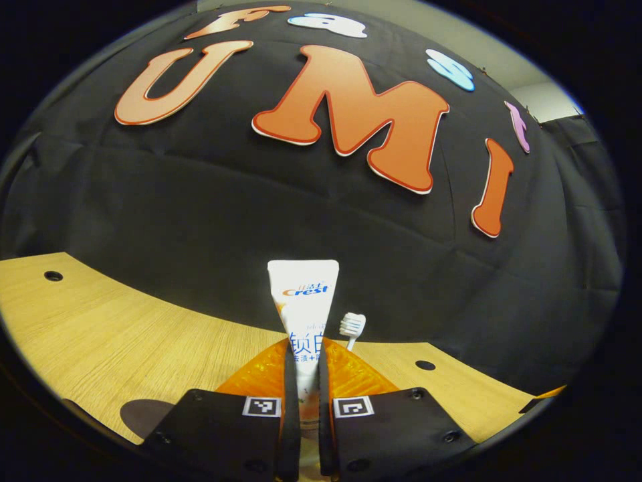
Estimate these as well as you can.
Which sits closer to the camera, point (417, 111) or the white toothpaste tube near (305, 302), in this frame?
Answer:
the white toothpaste tube near (305, 302)
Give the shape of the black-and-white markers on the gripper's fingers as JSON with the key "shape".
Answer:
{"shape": "square"}
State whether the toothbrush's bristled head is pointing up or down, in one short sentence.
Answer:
The toothbrush's head is pointing up.
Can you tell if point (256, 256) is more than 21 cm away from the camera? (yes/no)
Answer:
yes
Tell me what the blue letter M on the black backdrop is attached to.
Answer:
The M is orange, on black cloth.
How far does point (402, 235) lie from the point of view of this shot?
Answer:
42.4 cm
